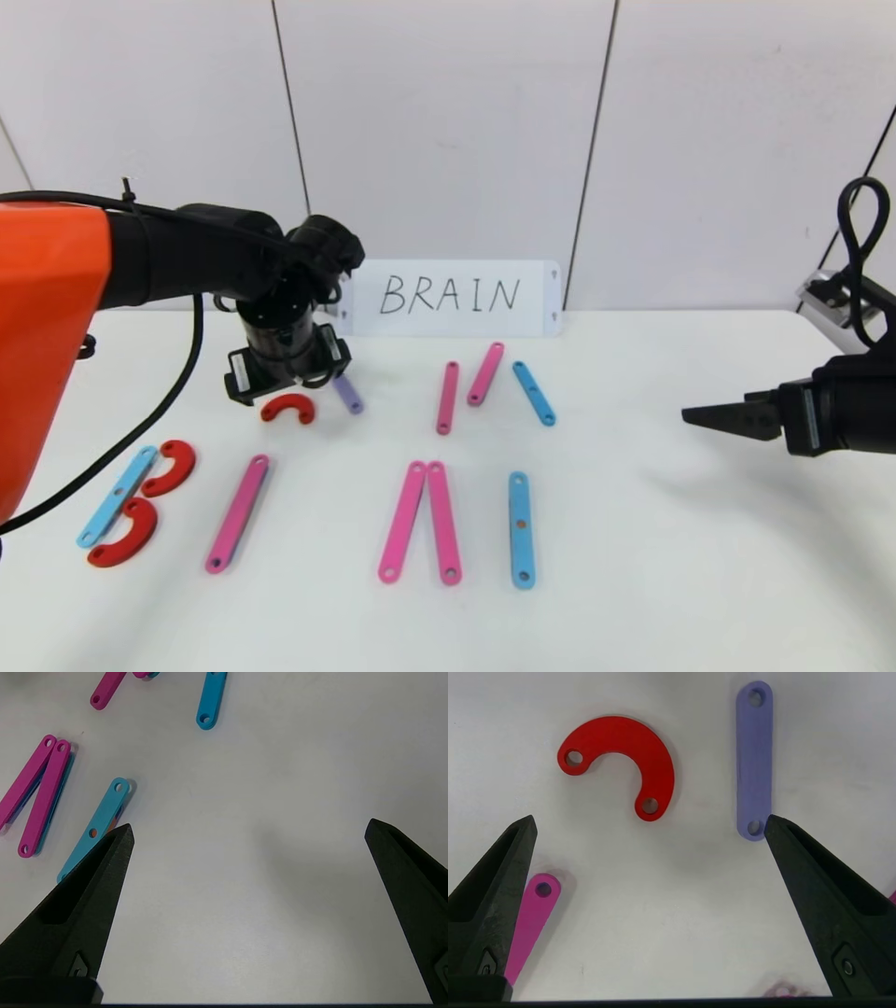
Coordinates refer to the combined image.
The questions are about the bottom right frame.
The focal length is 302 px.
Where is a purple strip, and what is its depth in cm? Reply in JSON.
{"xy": [754, 760], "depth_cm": 16.7}
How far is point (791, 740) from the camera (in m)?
0.17
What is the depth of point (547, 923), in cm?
19.6
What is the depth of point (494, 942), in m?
0.08
